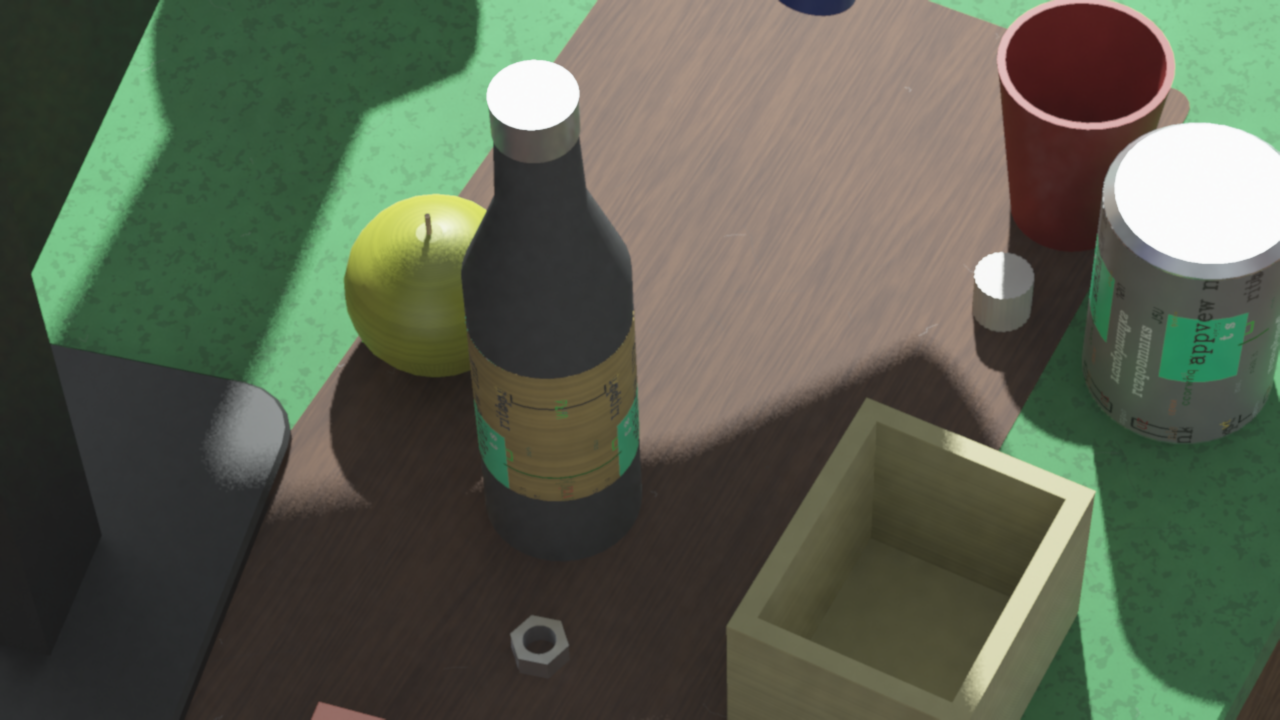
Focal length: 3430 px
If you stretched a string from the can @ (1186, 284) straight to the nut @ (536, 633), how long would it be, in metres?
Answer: Approx. 0.27m.
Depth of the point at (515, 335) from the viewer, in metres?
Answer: Approx. 1.18m.
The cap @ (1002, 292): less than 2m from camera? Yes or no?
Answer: Yes.
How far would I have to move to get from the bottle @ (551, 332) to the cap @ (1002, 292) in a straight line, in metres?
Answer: Approx. 0.23m.
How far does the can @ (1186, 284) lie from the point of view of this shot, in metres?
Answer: Approx. 1.24m.
